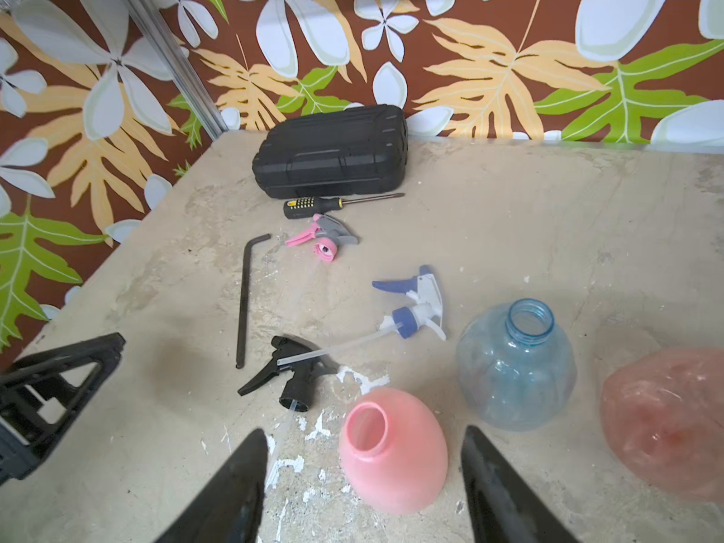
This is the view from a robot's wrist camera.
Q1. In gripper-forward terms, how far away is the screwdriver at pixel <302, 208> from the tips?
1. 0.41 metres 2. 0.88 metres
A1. 1

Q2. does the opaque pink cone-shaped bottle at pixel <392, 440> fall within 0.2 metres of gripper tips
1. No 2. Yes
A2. 2

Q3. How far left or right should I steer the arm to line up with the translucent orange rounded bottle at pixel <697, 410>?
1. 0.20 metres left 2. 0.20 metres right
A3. 2

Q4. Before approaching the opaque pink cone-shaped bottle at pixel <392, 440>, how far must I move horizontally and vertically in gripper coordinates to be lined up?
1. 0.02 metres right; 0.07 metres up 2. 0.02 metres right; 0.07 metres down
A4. 2

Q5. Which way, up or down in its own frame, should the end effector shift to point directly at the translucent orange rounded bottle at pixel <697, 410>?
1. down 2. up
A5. 1

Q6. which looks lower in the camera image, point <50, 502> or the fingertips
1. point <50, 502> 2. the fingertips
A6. 1

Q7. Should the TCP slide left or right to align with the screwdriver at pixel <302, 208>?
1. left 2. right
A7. 1

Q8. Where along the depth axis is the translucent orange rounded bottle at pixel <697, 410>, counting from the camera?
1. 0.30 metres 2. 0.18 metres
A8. 2

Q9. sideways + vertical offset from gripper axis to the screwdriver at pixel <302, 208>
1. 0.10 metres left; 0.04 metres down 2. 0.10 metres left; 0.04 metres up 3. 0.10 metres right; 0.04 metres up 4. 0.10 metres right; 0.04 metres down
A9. 1

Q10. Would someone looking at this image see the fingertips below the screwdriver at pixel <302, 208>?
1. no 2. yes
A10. 2

